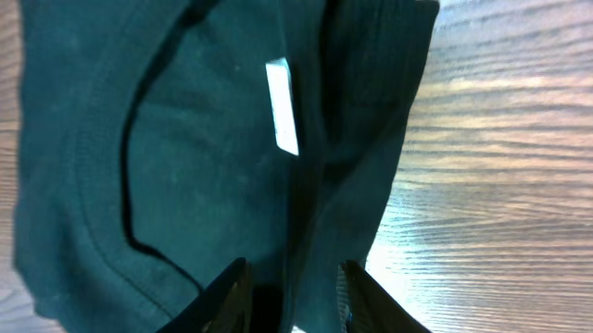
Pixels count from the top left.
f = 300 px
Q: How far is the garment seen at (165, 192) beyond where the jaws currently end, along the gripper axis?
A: 6.0 centimetres.
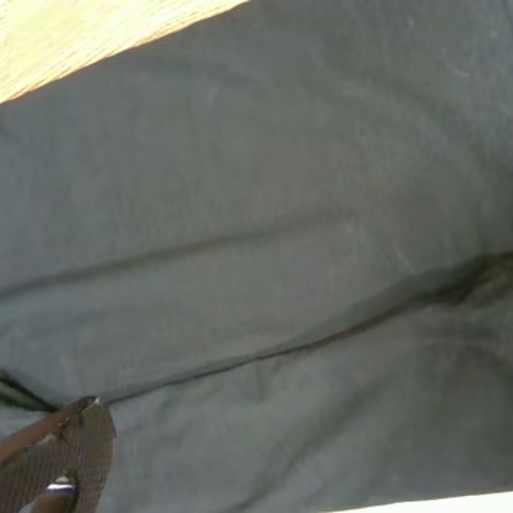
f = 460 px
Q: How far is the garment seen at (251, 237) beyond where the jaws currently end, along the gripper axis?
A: 22.3 centimetres.
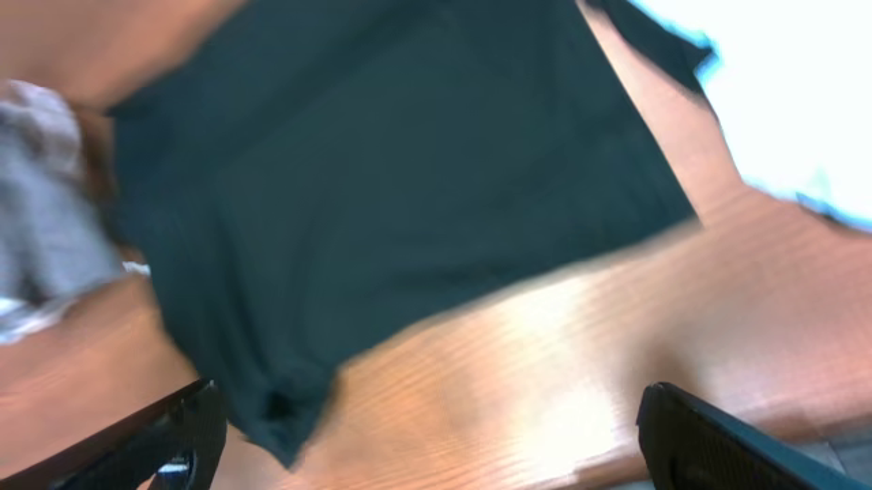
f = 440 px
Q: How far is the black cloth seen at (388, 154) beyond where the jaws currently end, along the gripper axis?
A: 38.7 centimetres.
